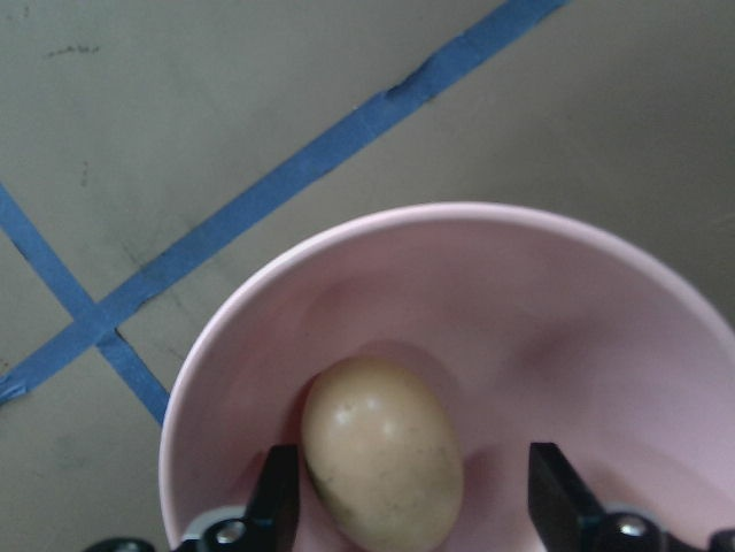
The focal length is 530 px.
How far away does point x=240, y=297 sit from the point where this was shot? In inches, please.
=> 4.4 inches.
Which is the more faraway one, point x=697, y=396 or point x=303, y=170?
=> Point x=303, y=170.
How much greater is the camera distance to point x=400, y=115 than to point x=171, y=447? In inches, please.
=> 1.3 inches.
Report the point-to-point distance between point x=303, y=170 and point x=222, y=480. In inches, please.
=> 3.5 inches.
